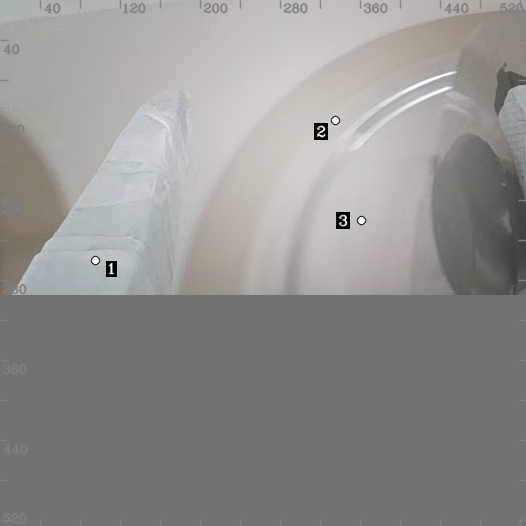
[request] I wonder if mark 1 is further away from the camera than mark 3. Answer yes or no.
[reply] No.
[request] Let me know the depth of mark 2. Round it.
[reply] Roughly 19 cm.
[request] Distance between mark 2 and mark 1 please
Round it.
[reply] Straight line: 13 cm.
